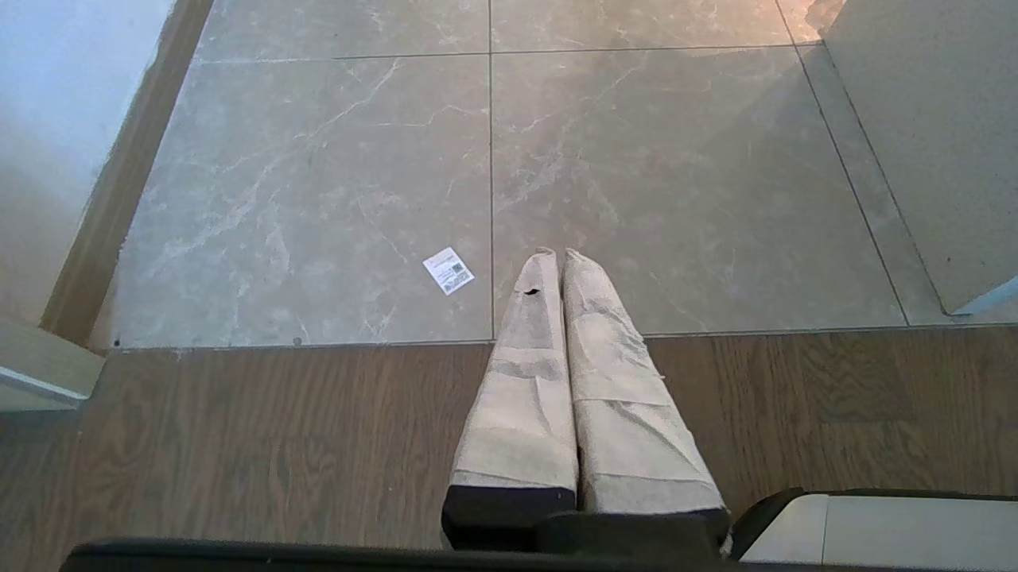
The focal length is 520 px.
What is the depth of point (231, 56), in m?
1.028
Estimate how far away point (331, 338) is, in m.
0.750
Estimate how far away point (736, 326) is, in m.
0.757
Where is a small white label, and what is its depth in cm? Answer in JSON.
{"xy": [450, 272], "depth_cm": 80.1}
